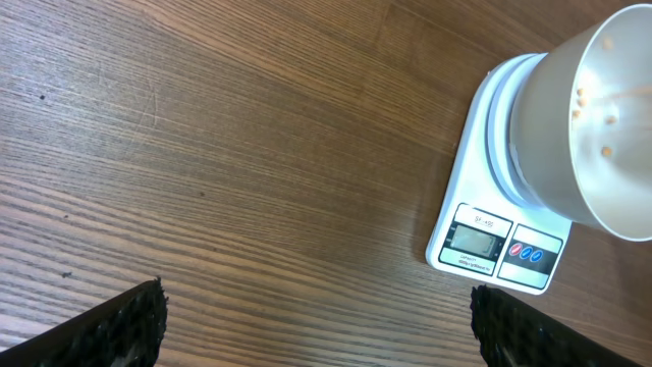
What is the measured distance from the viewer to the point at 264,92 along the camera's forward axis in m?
0.244

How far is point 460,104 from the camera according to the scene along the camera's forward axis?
306 millimetres

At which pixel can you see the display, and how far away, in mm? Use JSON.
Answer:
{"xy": [477, 242], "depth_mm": 294}

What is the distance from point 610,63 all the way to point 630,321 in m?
0.329

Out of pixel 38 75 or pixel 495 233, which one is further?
pixel 495 233

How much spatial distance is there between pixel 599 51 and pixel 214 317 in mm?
371

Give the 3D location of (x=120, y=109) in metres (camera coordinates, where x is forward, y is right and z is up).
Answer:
(0.213, -0.134, 0.049)

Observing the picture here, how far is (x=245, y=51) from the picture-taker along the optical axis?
238 millimetres

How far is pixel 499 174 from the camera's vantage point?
0.280 meters

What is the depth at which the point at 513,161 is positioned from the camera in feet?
0.880

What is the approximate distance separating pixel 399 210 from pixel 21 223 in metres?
0.263

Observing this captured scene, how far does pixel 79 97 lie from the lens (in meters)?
0.206

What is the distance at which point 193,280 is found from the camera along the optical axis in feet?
0.763

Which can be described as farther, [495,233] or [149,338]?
[495,233]

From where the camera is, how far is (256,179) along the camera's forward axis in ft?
0.803

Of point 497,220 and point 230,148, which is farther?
point 497,220

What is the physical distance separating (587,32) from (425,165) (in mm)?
143

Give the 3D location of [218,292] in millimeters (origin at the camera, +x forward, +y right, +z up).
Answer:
(238, -78, -78)
